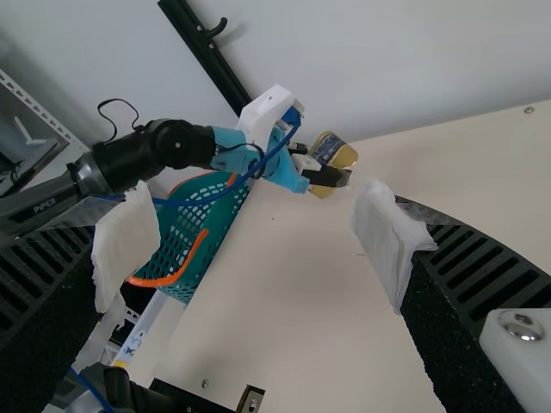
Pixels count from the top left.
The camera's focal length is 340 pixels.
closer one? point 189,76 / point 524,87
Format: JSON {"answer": "point 524,87"}
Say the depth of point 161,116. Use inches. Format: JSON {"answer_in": 42.8}
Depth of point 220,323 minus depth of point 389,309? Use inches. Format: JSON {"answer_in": 6.5}
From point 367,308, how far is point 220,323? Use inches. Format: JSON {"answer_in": 11.4}
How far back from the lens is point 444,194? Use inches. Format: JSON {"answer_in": 22.2}
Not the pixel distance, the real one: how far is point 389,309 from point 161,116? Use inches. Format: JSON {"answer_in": 36.1}
